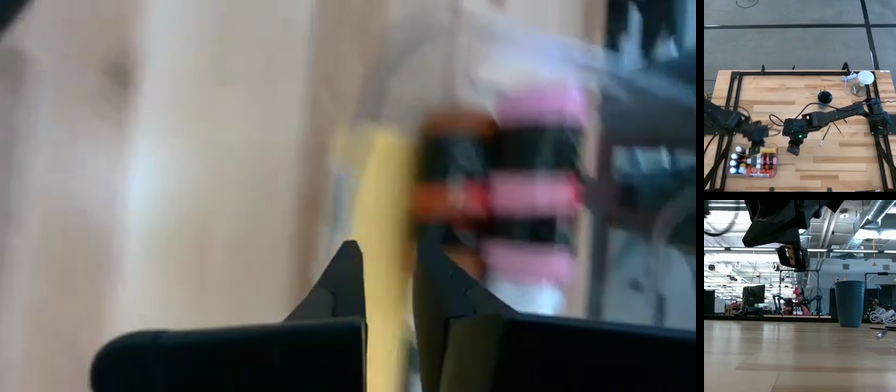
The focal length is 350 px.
i need the depth for the spot at (363, 260)
Reply in plain English. -> 91 mm.
Please tell me the depth of the spot at (535, 237) as seen from the camera. Reply in plain English. -> It's about 181 mm away.
How far away does the spot at (527, 162) sit from the point where this was shot? Reply in plain English. -> About 184 mm.
Need depth of the spot at (433, 287) from the camera. Reply in plain English. -> 75 mm from the camera.
Measure how far the spot at (26, 251) and the spot at (535, 237) are from each other. Reply in plain English. -> ~251 mm
